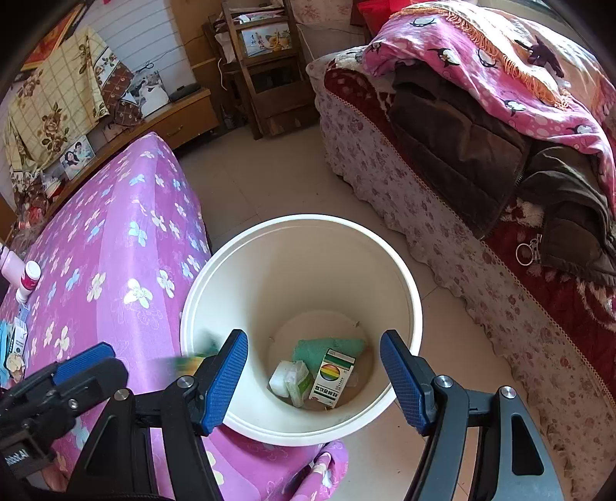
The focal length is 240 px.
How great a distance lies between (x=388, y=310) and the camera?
0.293 meters

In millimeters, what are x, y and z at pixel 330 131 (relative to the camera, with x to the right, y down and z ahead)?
(68, -476, 692)

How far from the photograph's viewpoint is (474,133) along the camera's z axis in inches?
10.15

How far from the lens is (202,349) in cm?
25.0

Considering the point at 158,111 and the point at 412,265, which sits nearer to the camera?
the point at 412,265

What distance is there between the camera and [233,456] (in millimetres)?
166

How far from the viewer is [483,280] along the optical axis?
1.285 feet

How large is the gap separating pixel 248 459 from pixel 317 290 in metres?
0.302

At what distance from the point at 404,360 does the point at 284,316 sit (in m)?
0.399

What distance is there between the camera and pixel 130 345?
14.8cm

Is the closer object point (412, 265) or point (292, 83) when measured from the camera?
point (412, 265)

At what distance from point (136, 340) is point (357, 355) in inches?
13.76

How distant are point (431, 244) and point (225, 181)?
3.062 feet

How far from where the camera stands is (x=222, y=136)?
1.366 meters

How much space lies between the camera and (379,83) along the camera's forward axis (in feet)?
1.173

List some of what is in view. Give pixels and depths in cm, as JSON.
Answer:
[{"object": "rainbow disc", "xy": [333, 375], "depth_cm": 35.8}, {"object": "bed", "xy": [443, 216], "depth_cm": 41.1}, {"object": "white bucket", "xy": [400, 285], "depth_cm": 24.1}, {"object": "green wad", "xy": [327, 347], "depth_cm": 39.6}]

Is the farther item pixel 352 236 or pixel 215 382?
pixel 352 236

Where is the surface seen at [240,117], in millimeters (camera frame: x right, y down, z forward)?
(-493, -1092, 1346)
